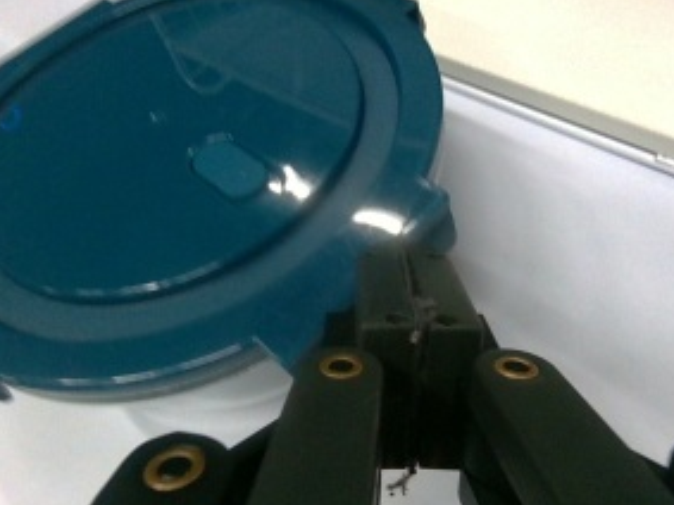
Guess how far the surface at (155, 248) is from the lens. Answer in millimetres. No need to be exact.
The range from the camera to the surface at (155, 248) is 129 millimetres.
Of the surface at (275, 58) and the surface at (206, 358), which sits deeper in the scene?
Of the surface at (275, 58) and the surface at (206, 358), the more distant from the viewpoint is the surface at (275, 58).
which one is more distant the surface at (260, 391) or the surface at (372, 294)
Comparing the surface at (260, 391) with the surface at (372, 294), the object at greater depth is the surface at (260, 391).
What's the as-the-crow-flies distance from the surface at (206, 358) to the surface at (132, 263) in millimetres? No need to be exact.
The distance from the surface at (206, 358) to the surface at (132, 263) is 41 millimetres.
